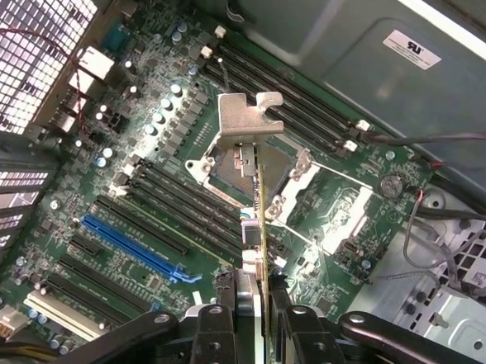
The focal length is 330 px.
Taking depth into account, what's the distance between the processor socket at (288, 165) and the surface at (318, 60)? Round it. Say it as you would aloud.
three inches
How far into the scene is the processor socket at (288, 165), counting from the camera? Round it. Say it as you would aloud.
eleven inches
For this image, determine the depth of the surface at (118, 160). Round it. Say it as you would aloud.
eleven inches
